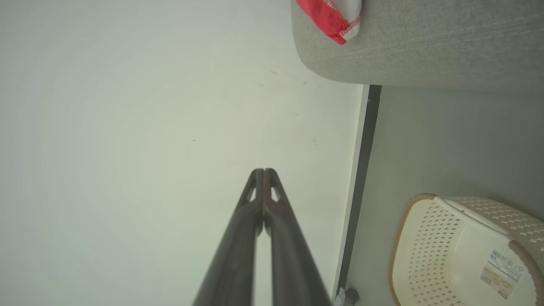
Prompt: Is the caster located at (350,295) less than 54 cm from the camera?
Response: No

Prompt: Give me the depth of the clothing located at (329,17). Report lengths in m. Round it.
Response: About 0.20 m.

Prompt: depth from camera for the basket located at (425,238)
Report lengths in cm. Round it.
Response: Looks like 47 cm.

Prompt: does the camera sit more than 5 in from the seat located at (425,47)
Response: Yes

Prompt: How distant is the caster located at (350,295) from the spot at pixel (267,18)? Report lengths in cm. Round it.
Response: My estimate is 111 cm.

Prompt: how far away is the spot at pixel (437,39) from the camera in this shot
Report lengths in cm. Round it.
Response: That's 16 cm.

